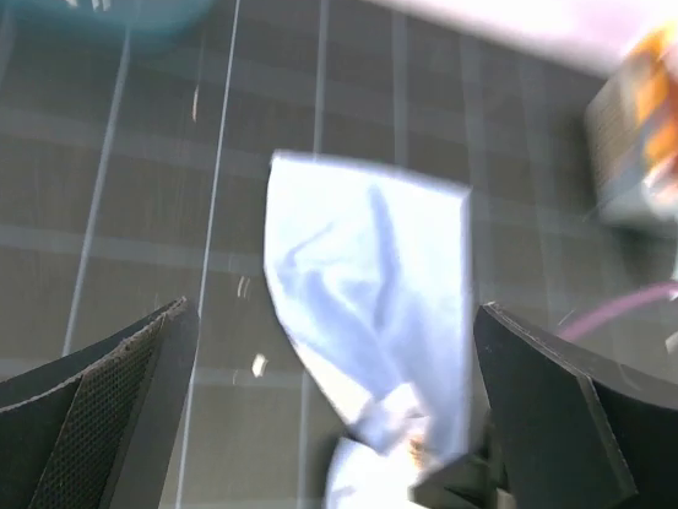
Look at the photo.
Can you measure the spot at (656, 422) to the spot at (531, 102) (centimeters)? No need to be exact. Answer in JSON. Answer: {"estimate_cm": 65}
Is the spot at (504, 124) farther from the camera than the spot at (281, 140), or is it the other way around? Answer in JSON. Answer: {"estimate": "spot at (504, 124)"}
Compare the depth of the spot at (662, 234) and the spot at (620, 458). Which is farther? Answer in JSON. Answer: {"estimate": "spot at (662, 234)"}
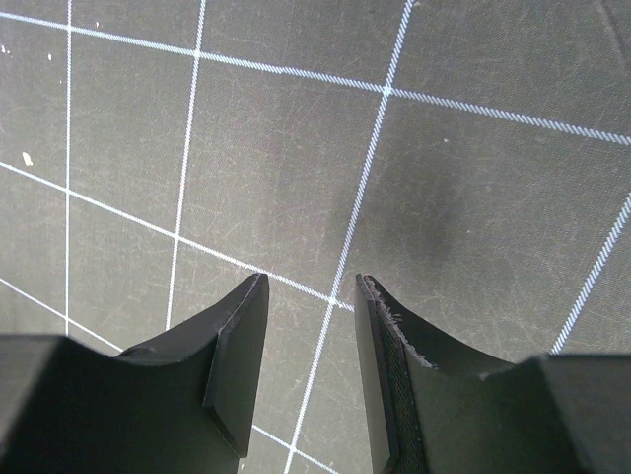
Can you measure the spot at (305, 215) to the spot at (392, 173) (centimeters)? No need to be exact. Answer in JSON. Answer: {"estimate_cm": 5}
Is the spot at (392, 173) farther from the camera than the spot at (134, 235), or is it the other way around? Answer in JSON. Answer: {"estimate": "spot at (134, 235)"}
Compare the depth of the spot at (305, 215) and the spot at (538, 76). Which is farther? Answer in JSON. Answer: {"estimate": "spot at (305, 215)"}
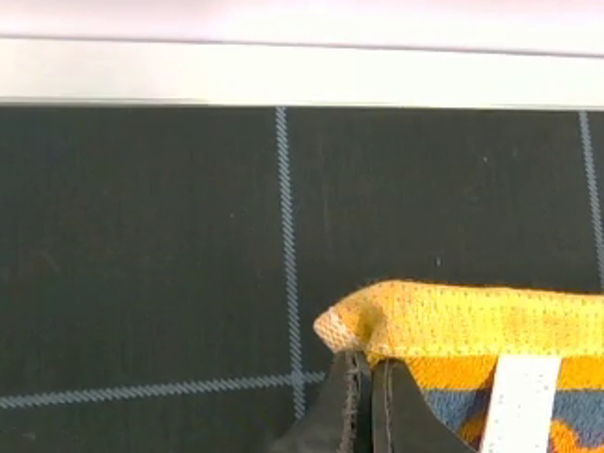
Can you measure the spot at (212, 99) to the spot at (106, 355) (centimeters)? No need to be exact. Answer in JSON. Answer: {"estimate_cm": 8}
Compare the depth of the spot at (21, 2) and the spot at (595, 351). Which is farther? Answer in JSON. Answer: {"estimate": "spot at (21, 2)"}
